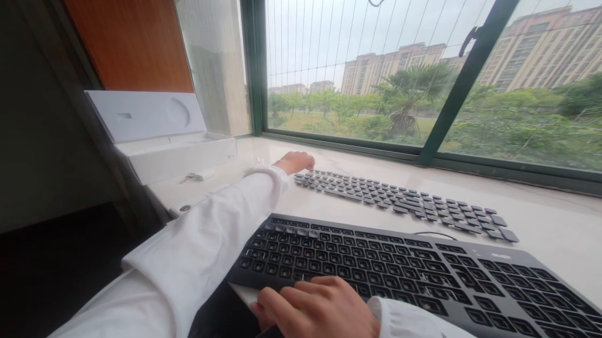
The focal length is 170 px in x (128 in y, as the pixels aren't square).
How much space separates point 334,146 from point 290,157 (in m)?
0.54

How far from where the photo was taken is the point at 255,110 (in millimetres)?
1037

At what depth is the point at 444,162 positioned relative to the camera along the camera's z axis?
2.235 ft

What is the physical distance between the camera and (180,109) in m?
0.61

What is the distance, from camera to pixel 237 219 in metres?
0.23

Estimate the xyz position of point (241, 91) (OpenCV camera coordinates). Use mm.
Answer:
(-579, -999, 1485)

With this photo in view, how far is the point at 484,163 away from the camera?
0.65 m

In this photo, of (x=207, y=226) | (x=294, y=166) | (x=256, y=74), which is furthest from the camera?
(x=256, y=74)

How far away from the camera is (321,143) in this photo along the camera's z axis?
38.52 inches

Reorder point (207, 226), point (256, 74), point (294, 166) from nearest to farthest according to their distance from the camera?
point (207, 226), point (294, 166), point (256, 74)

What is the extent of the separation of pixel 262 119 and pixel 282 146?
30.5 cm

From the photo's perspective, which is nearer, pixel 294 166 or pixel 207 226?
pixel 207 226

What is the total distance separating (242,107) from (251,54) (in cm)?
84.2

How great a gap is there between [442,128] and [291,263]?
691mm

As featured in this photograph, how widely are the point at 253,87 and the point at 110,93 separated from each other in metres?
0.70

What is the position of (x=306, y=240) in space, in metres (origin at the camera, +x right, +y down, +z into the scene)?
(0.007, 0.155, 0.294)

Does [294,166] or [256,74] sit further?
[256,74]

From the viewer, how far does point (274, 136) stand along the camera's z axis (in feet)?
3.61

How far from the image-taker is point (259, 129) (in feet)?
3.67

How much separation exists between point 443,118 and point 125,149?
3.638 ft

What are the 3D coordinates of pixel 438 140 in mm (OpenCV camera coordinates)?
(459, -135, 639)

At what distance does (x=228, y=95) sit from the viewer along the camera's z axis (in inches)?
65.21
